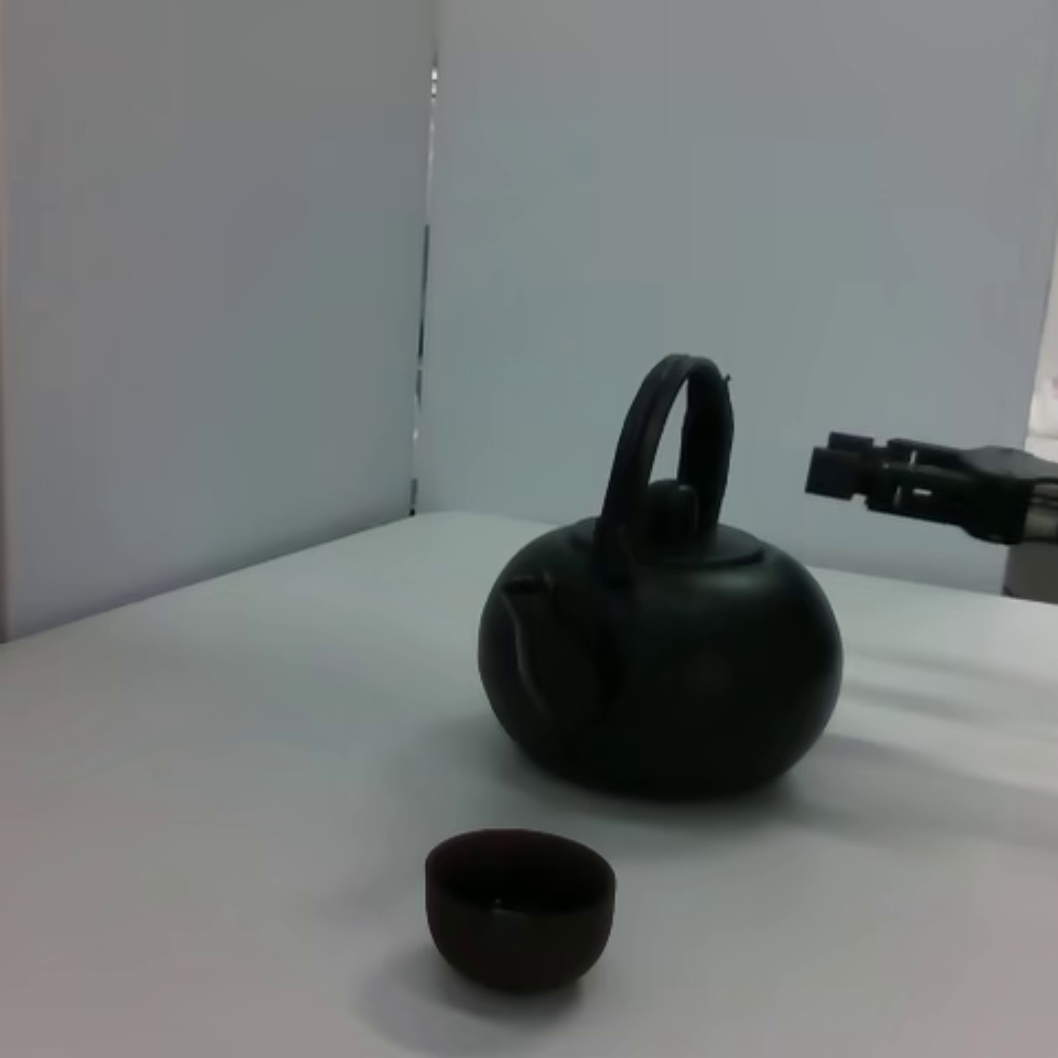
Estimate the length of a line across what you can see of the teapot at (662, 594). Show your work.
True span ≈ 11.6 cm
Edges: (480, 677), (769, 547)
Apparent span = √((769 − 480)² + (677 − 547)²) = 317 px
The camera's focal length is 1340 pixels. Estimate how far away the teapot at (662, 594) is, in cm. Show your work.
Depth = focal length × true span ÷ apparent span = 1340 × 11.6 ÷ 317 = 49.0 cm
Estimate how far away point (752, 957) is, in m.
0.38
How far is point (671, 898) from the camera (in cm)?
41.3
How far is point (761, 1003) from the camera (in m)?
0.36
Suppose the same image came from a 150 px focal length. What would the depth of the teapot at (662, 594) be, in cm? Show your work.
Depth = focal length × true span ÷ apparent span = 150 × 11.6 ÷ 317 = 5.5 cm
